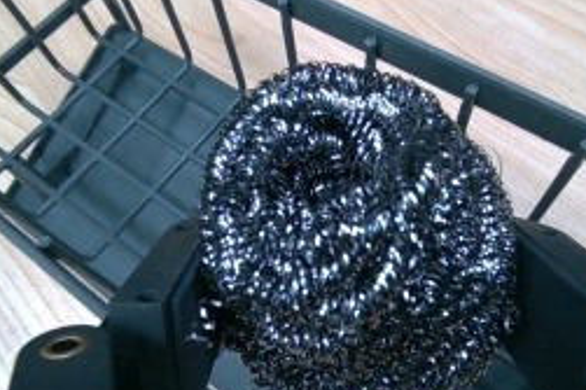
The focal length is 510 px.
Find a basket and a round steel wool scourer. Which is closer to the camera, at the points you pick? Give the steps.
Basket: pixel (80, 183), depth ≈ 20.7 cm
Round steel wool scourer: pixel (358, 237), depth ≈ 7.4 cm
Comparison: 7.4 < 20.7
Answer: round steel wool scourer
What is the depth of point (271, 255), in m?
0.076
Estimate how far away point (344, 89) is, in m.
0.085
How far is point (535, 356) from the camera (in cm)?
8.5
